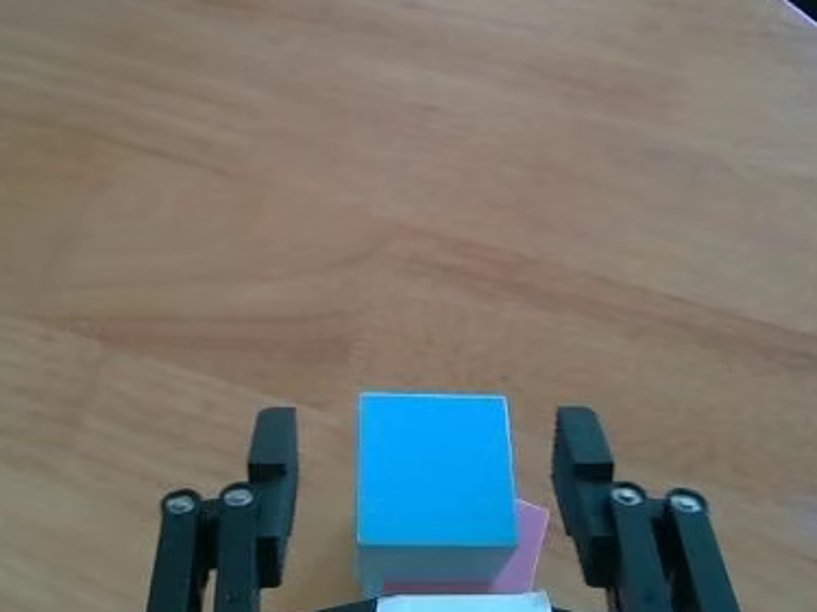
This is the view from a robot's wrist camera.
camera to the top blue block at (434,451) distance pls Approximately 15.6 cm.
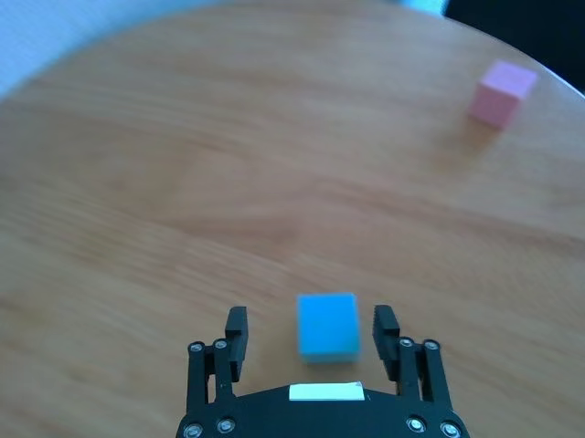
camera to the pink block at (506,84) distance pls Approximately 24.9 cm.
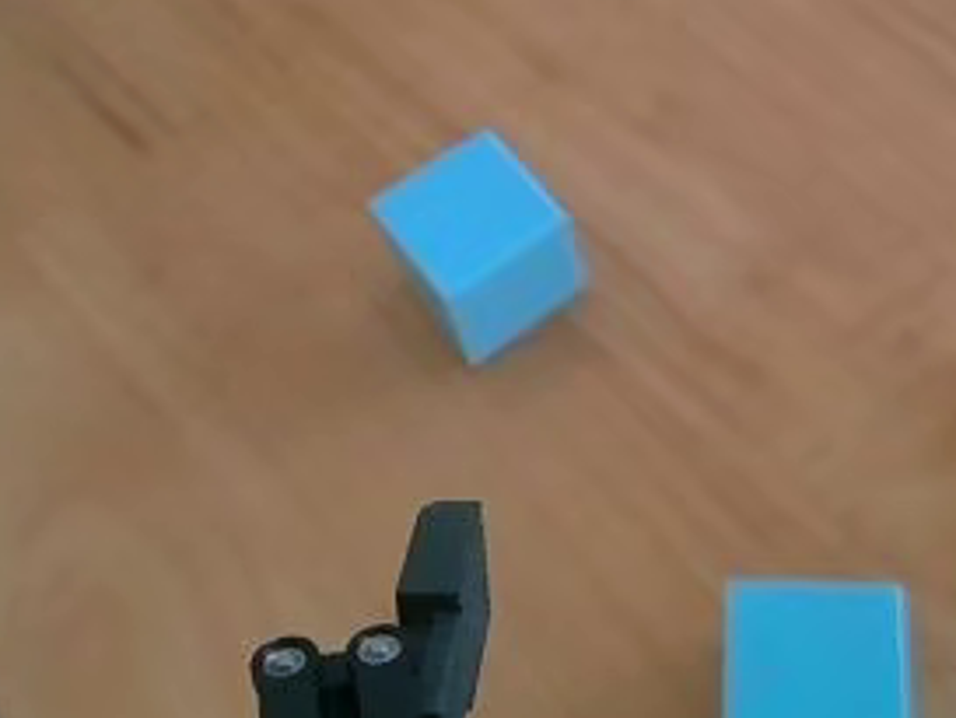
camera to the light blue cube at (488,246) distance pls Approximately 27.6 cm.
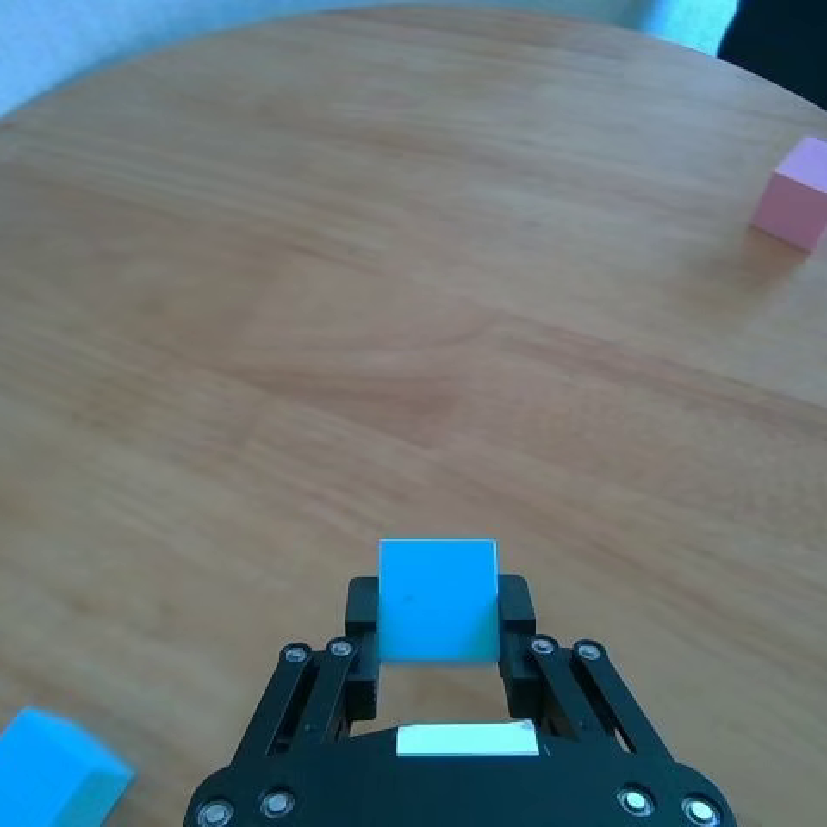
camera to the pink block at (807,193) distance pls Approximately 28.1 cm.
